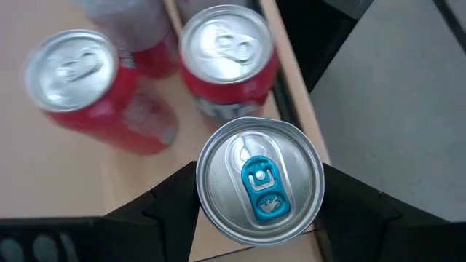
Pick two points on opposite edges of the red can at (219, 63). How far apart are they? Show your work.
True size ≈ 5.9 cm
Edges: (181, 73), (275, 51)
Size in pixels = √((275 - 181)² + (73 - 51)²) = 97 px
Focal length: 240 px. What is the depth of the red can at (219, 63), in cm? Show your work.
Depth = focal length × true size / size in pixels = 240 × 5.9 / 97 = 14.6 cm
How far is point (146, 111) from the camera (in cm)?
17.1
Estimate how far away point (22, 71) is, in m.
0.31
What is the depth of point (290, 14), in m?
0.76
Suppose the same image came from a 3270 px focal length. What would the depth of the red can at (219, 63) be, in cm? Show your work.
Depth = focal length × true size / size in pixels = 3270 × 5.9 / 97 = 198.9 cm
